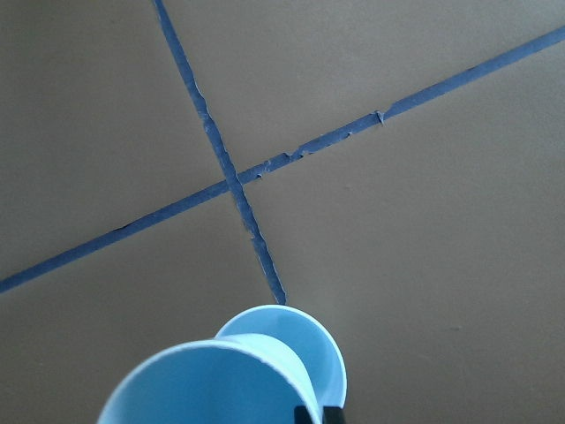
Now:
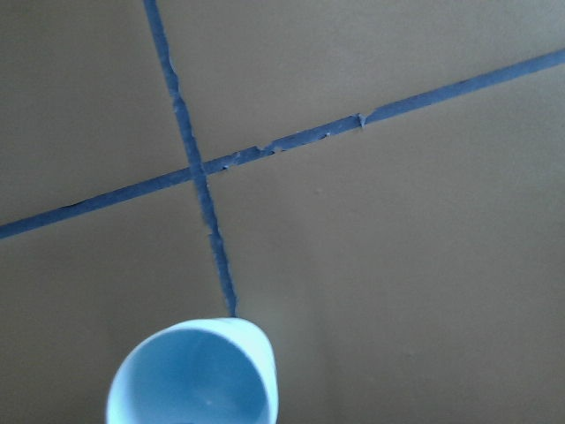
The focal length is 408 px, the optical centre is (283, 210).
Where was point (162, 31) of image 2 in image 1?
[187, 60]
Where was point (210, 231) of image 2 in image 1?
[252, 236]
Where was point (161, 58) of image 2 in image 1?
[189, 84]
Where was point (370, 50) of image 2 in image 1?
[380, 52]
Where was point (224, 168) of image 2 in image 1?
[258, 176]
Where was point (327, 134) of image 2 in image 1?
[350, 133]
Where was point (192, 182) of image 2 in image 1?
[229, 193]
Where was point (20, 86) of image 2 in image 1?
[64, 125]
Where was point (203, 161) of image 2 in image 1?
[237, 172]
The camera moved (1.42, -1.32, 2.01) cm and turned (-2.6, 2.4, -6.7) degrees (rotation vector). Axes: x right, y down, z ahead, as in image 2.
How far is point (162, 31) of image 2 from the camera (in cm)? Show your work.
Match in image 1: (187, 60)
Lens distortion: small
Corrected for the turn = (187, 60) rotated by (2.6, -2.4, 6.7) degrees = (187, 25)
Parallax in x = 187 − 162 = 25 px
Pixels from centre = 187 − 283 = -96 px
Depth = (focal length × move right − pixels from centre × move ahead) ÷ parallax = (408 × 1.42 − (-96) × 2.01) ÷ 25 = (579.36 − (-192.96)) ÷ 25 = 772.32 ÷ 25 = 30.9 cm
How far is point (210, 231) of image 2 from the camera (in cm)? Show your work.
Match in image 1: (252, 236)
Lens distortion: small
Corrected for the turn = (252, 236) rotated by (2.6, -2.4, 6.7) degrees = (233, 213)
Parallax in x = 233 − 210 = 23 px
Pixels from centre = 233 − 283 = -50 px
Depth = (focal length × move right − pixels from centre × move ahead) ÷ parallax = (408 × 1.42 − (-50) × 2.01) ÷ 23 = (579.36 − (-100.5)) ÷ 23 = 679.86 ÷ 23 = 29.6 cm
